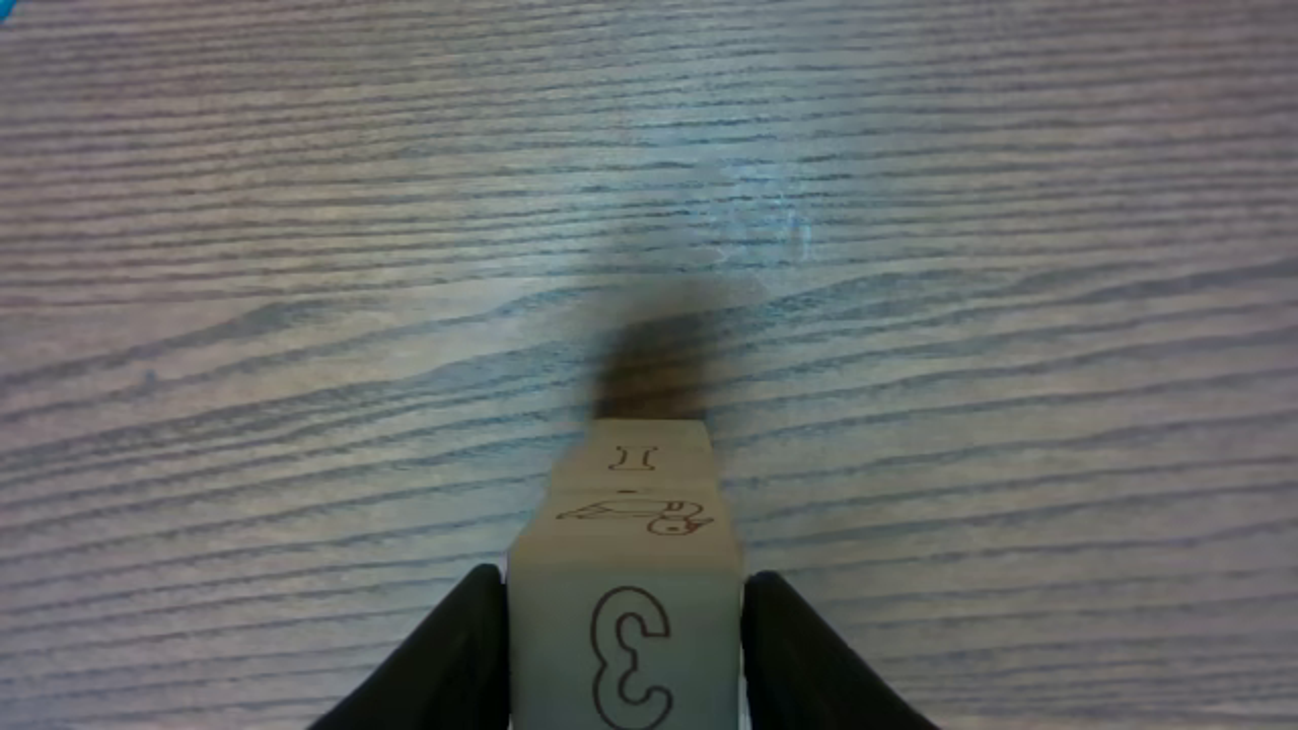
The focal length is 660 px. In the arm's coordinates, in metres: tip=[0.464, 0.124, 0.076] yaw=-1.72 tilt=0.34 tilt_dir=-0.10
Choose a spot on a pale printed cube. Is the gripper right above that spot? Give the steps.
Pale printed cube: at (623, 607)
Where the gripper would land: (641, 603)
Gap right in the picture ≈ -0.002 m
Gap up in the picture ≈ 0.004 m
Picture right, in the arm's axes = (cos(yaw), sin(yaw)) = (cos(-1.72), sin(-1.72)) = (-0.149, -0.989)
Picture up, in the arm's axes = (-sin(yaw), cos(yaw)) = (0.989, -0.149)
Move = gap right × picture right + gap up × picture up = -0.002 × (-0.149, -0.989) + 0.004 × (0.989, -0.149) = (0.004, 0.001) m
New position = tip + move = (0.464, 0.124) + (0.004, 0.001) = (0.468, 0.125) m
Distance to move = √(0.004² + 0.001²) = 0.004 m
Lined up (within 0.02 m)? 0.004 < 0.02, so yes
